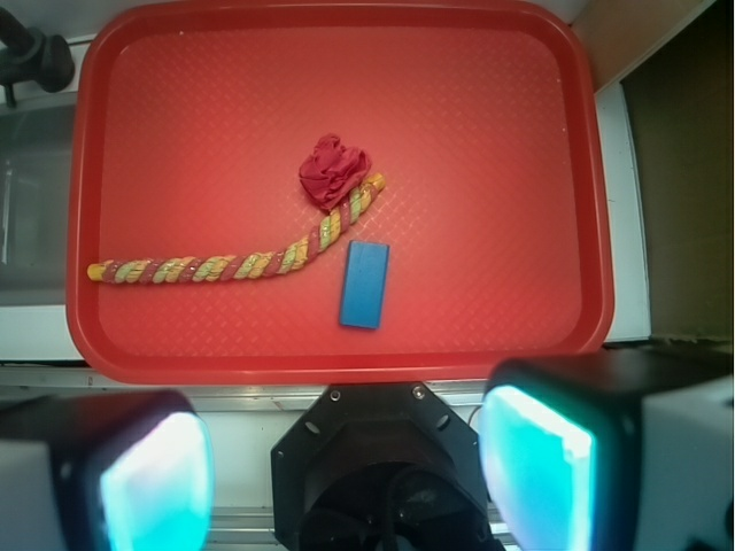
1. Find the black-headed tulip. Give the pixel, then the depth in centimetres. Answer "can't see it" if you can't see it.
can't see it
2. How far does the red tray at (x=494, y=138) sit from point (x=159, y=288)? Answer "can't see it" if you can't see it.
27.8 centimetres
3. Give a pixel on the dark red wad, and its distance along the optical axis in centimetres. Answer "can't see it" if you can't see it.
(x=334, y=171), 25.5 centimetres
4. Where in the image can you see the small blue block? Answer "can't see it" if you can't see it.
(x=364, y=286)
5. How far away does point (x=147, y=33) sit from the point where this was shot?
28.5 centimetres
